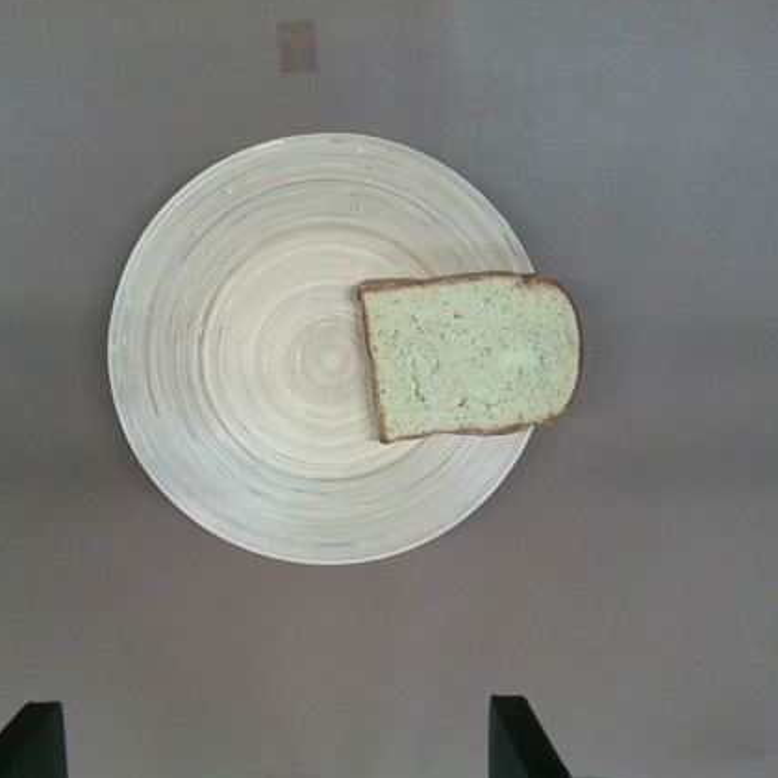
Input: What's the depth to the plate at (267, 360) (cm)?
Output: Roughly 52.5 cm.
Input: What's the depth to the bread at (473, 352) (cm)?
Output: Roughly 48.8 cm.
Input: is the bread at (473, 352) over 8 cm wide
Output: Yes.
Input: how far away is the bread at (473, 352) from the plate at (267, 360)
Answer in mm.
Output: Roughly 147 mm.
